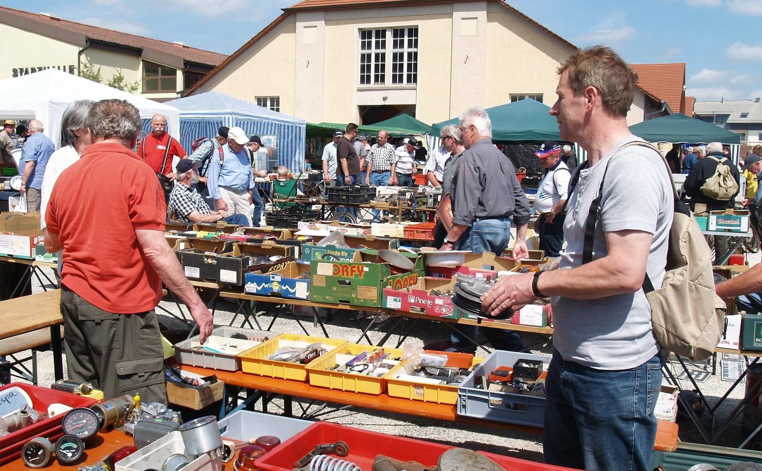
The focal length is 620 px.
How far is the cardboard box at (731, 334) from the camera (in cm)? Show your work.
Edge pixels: (731, 314), (728, 348)
Real span ≈ 21.1 cm
Span in the image = √((731 − 728)² + (348 − 314)²) = 34 px
Distance = focal length × real span ÷ span in the image = 620 × 21.1 ÷ 34 = 384.8 cm
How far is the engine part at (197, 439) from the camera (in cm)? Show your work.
Edge pixels: (182, 441), (219, 430)
Real span ≈ 12.2 cm
Span in the image = √((219 − 182)² + (441 − 430)²) = 39 px
Distance = focal length × real span ÷ span in the image = 620 × 12.2 ÷ 39 = 193.9 cm
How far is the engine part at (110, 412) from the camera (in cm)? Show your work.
Edge pixels: (98, 418), (136, 401)
Real span ≈ 15.7 cm
Span in the image = √((136 − 98)² + (418 − 401)²) = 42 px
Distance = focal length × real span ÷ span in the image = 620 × 15.7 ÷ 42 = 231.8 cm
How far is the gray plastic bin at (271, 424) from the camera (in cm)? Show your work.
Edge pixels: (218, 424), (313, 422)
Real span ≈ 38.6 cm
Span in the image = √((313 − 218)² + (424 − 422)²) = 95 px
Distance = focal length × real span ÷ span in the image = 620 × 38.6 ÷ 95 = 251.9 cm
